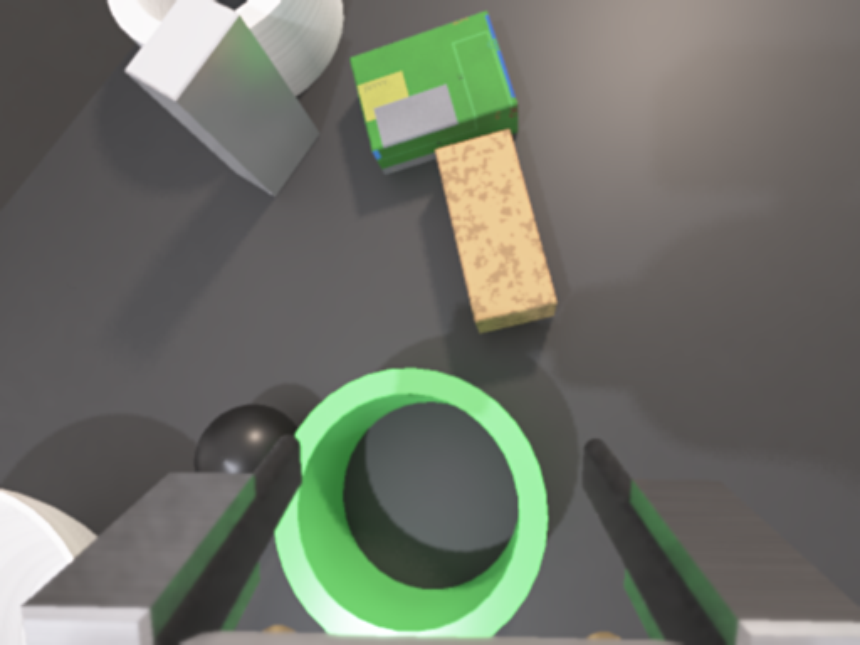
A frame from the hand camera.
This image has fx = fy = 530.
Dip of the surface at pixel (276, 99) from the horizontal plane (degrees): 90
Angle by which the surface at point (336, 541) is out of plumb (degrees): 0
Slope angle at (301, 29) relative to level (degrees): 90
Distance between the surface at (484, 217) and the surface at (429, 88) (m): 0.068
